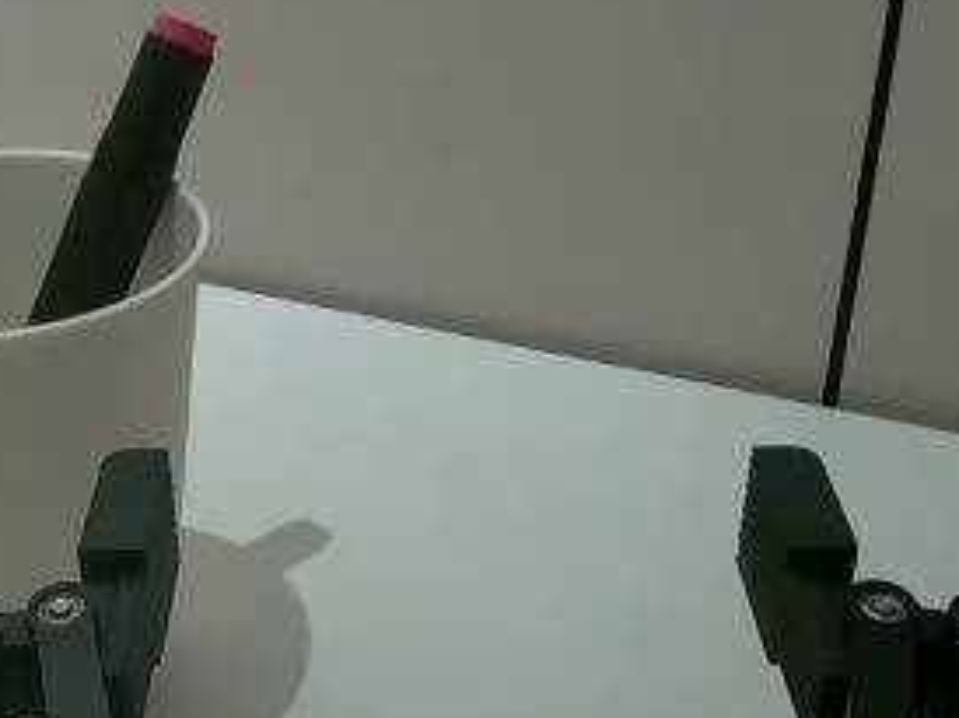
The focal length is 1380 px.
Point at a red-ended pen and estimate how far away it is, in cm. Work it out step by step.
Pixel: (138, 148)
Edges: (87, 163), (165, 194)
Apparent span = √((165 − 87)² + (194 − 163)²) = 84 px
Physical span ≈ 1.7 cm
Distance = focal length × physical span ÷ apparent span = 1380 × 1.7 ÷ 84 = 27.9 cm
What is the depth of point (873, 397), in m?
0.436
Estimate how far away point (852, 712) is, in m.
0.140
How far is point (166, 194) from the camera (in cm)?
29.1
